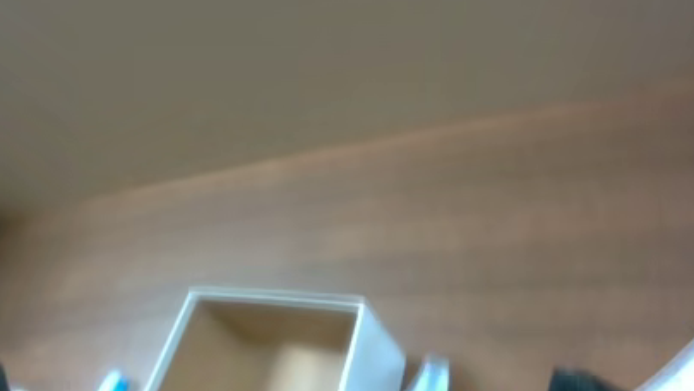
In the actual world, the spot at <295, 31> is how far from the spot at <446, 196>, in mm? 242 mm.
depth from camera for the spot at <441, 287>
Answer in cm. 54 cm.
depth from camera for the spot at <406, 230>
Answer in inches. 24 in.
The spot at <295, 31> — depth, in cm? 60 cm.
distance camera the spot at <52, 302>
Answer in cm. 77 cm.
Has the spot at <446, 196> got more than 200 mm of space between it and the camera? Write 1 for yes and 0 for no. 1
